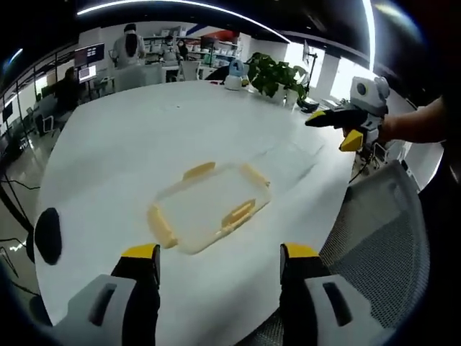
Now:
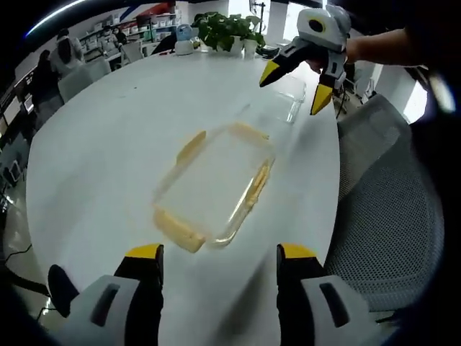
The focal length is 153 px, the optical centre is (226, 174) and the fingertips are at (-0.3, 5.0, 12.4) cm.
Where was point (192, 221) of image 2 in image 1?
[173, 225]
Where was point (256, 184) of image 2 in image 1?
[236, 216]
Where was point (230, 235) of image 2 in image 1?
[199, 247]
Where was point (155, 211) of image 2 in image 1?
[151, 207]
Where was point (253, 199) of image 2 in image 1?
[230, 227]
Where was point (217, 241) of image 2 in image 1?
[188, 247]
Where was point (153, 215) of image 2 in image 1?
[148, 210]
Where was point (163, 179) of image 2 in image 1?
[167, 187]
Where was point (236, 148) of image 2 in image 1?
[236, 184]
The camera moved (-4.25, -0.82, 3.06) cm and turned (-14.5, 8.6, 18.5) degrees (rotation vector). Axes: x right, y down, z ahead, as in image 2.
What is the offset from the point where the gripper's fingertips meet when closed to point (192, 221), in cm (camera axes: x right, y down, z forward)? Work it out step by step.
Same point in image 1: (173, 225)
Lens distortion: too large to triangulate
Depth by eye ≈ 16.4 cm
Right of the camera ≈ -3.8 cm
Down from the camera ≈ 5.3 cm
From the fingertips = (right, down, depth) - fingertips = (-3.8, 5.3, 16.4) - (-0.3, 5.0, 12.4) = (-3.5, 0.3, 4.0) cm
Between the fingers? no
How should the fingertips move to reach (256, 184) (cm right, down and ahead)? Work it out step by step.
Same point in image 1: (236, 216)
Lens distortion: small
Without the rotation = (236, 216) rotated by (14.5, -8.6, -18.5) degrees = (220, 175)
Parallax in x = 220 - 256 = -36 px
Pixels from centre = 220 - 226 = -6 px
Depth = (focal length × move right - pixels from centre × move ahead) / parallax = (153 × (-4.25) - (-6) × 3.06) / (-36) = (-650.25 - (-18.36)) / (-36) = -631.89 / (-36) = 17.6 cm
Right of the camera = (x - centre x) × depth / focal length = (256 - 226) × 17.6 / 153 = 3.5 cm
Down from the camera = (y - centre y) × depth / focal length = (184 - 174) × 17.6 / 153 = 1.2 cm
From the fingertips = (right, down, depth) - fingertips = (3.5, 1.2, 17.6) - (-0.3, 5.0, 12.4) = (3.8, -3.8, 5.2) cm
Between the fingers? no
